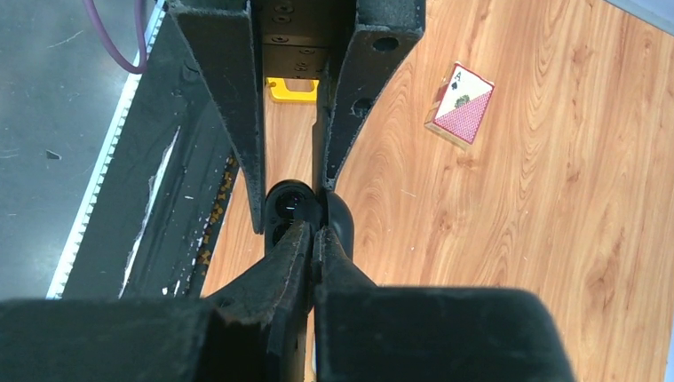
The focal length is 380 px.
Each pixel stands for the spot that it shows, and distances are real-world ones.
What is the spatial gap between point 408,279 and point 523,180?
0.220 metres

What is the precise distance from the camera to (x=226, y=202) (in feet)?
1.421

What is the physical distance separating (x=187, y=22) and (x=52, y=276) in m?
0.398

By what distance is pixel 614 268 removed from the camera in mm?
581

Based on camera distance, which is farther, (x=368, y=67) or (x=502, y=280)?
(x=502, y=280)

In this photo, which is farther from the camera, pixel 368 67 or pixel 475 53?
pixel 475 53

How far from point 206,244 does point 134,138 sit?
13.9cm

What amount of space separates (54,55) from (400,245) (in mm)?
444

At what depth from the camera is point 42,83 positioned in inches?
15.02

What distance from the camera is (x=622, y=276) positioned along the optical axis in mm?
584

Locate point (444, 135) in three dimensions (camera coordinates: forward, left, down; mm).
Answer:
(505, -142, -73)

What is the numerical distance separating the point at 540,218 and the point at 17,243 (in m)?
0.635

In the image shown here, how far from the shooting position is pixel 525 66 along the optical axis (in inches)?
21.64

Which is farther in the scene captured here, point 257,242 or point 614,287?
point 614,287

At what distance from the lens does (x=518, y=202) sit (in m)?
0.539

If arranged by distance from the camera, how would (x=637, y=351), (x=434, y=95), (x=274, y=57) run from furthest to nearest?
(x=637, y=351) > (x=434, y=95) > (x=274, y=57)

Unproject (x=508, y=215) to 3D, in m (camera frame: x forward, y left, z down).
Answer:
(0.533, -0.238, 0.034)

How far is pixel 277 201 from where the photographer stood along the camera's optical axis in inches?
6.63

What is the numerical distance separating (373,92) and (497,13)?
0.508 metres

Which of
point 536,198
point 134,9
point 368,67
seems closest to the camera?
point 368,67

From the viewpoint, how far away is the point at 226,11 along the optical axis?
97mm

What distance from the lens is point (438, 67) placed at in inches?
20.13

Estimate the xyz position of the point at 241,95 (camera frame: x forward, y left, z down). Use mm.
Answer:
(131, 33, -33)
